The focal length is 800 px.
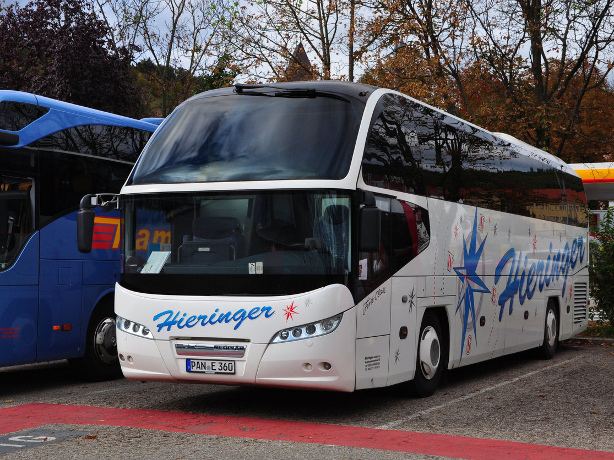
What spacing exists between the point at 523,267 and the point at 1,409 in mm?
8282

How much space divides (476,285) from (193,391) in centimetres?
410

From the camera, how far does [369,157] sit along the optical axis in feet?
27.2

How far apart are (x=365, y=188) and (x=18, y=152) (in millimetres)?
4489

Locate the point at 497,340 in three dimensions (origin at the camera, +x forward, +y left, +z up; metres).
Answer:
(11.95, -2.85, -1.66)

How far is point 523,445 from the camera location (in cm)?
688

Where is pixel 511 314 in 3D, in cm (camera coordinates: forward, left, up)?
(1259, -322, -133)

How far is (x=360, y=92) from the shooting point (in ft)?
28.3

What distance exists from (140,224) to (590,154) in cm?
3509

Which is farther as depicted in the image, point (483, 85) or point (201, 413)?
point (483, 85)

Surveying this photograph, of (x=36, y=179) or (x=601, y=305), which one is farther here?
(x=601, y=305)

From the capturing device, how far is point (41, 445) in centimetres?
674

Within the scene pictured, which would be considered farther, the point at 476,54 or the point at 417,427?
the point at 476,54

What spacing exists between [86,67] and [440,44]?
1033 centimetres

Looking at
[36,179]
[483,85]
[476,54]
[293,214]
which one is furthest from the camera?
[483,85]

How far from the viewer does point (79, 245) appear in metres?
8.47

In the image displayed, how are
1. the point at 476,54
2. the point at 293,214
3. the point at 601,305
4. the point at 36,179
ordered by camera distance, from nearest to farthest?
the point at 293,214, the point at 36,179, the point at 601,305, the point at 476,54

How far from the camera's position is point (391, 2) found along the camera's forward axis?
75.5 ft

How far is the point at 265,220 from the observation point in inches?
307

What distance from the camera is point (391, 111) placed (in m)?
9.17

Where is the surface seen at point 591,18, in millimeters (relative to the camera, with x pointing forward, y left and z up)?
(21696, -7731, 5735)

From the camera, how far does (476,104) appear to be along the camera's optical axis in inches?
1060

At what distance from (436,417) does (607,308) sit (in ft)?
35.2
